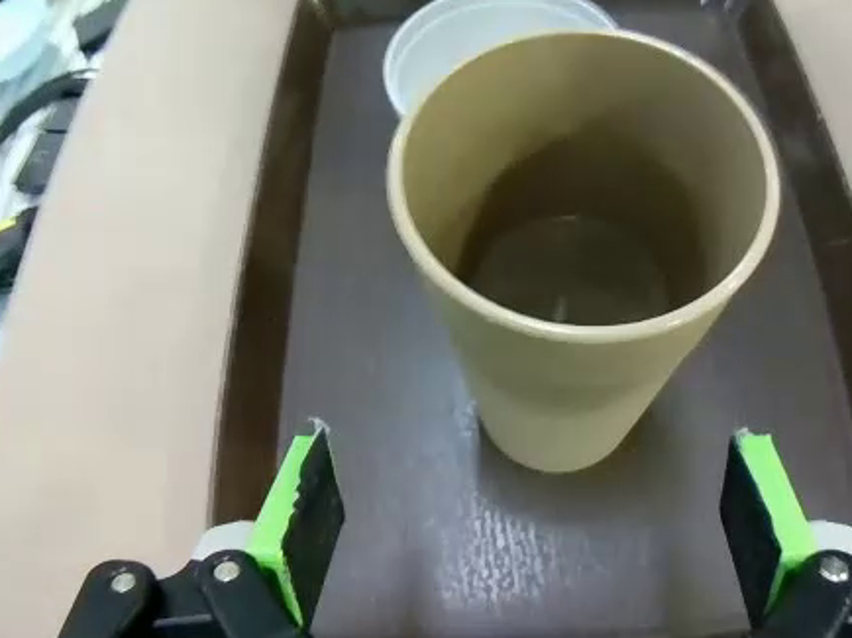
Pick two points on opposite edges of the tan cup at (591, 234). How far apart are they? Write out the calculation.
Real size ≈ 8.2 cm
Edge pixels: (436, 304), (771, 154)
Size in the image = √((771 - 436)² + (304 - 154)²) = 367 px
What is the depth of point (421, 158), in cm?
17.0
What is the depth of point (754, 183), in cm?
15.9
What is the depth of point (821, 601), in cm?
8.3
